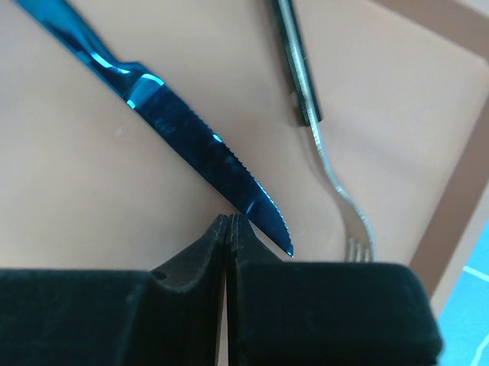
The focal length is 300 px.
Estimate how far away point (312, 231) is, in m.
0.152
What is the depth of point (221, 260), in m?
0.092
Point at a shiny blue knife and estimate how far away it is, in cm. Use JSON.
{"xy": [191, 136], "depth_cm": 14.3}
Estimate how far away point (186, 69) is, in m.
0.142
